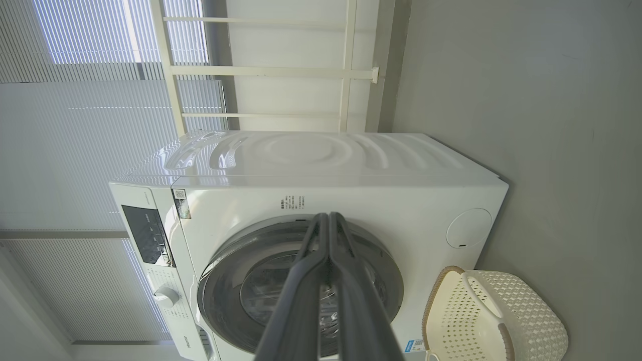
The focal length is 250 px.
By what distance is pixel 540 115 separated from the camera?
33.4cm

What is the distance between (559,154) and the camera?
0.309 m

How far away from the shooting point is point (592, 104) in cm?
26.5
